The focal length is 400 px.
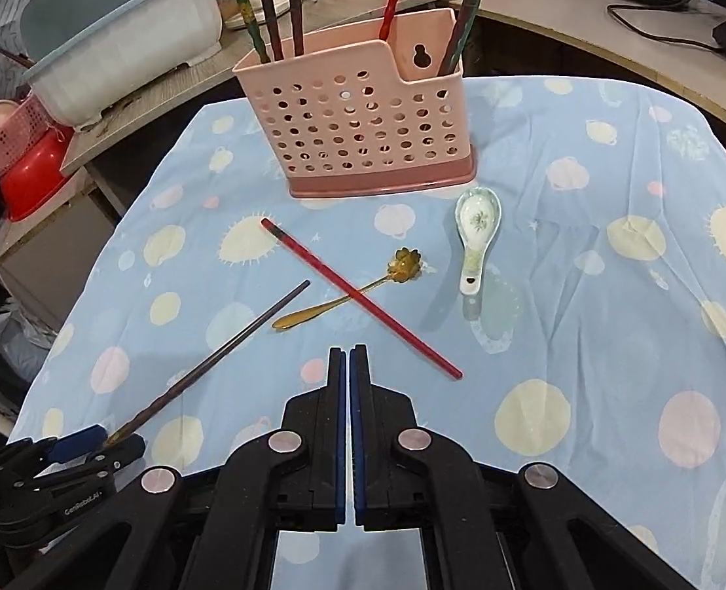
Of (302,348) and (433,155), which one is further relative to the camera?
(433,155)

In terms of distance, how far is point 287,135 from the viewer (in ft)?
1.112

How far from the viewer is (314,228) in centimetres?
35.9

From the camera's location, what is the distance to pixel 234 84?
0.606m

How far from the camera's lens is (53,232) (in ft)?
2.060

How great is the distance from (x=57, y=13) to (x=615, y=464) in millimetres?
1083

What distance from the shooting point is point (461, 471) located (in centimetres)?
6.9

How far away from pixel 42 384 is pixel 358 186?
386 millimetres

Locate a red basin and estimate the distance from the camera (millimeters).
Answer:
[31,180], 621 millimeters

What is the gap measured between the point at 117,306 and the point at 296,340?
0.693 ft

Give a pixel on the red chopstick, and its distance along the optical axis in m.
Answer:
[311,257], 0.336 m

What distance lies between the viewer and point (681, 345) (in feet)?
0.664

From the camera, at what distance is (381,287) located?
0.303 meters

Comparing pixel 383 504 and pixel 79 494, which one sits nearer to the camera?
pixel 383 504

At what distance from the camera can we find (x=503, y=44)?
728 millimetres

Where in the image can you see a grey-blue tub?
[120,23]

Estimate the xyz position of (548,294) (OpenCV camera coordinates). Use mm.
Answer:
(128, 1, 260)

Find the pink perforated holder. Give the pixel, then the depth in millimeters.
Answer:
(358,128), 316 millimeters

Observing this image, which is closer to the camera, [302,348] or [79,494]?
[79,494]

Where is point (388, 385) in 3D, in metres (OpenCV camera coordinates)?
(0.017, 0.058, 0.257)

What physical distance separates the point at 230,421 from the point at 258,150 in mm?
335
